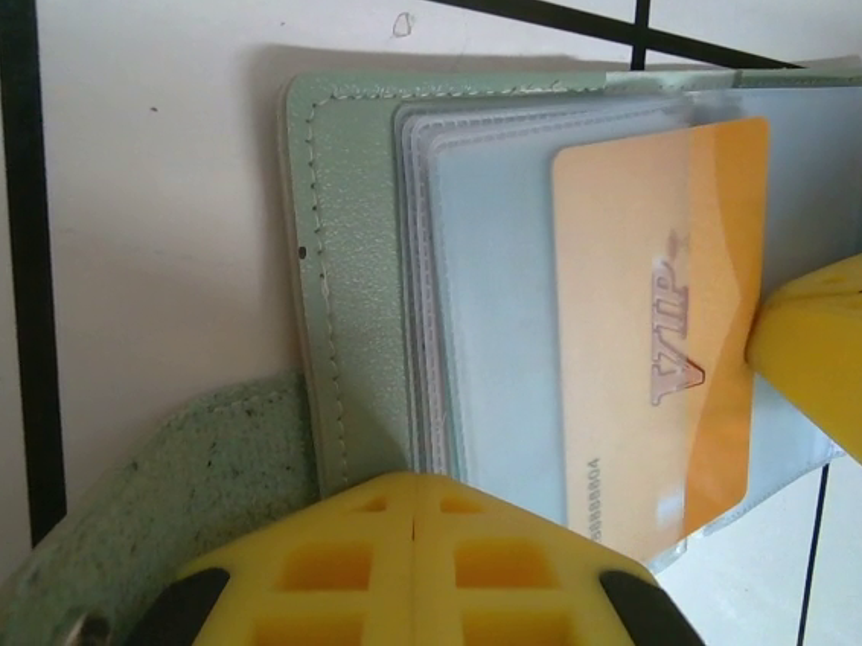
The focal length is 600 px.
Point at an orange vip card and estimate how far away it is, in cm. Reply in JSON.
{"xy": [657, 212], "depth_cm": 10.7}
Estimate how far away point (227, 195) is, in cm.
7.8
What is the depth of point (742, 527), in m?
0.159
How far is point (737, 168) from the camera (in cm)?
11.8
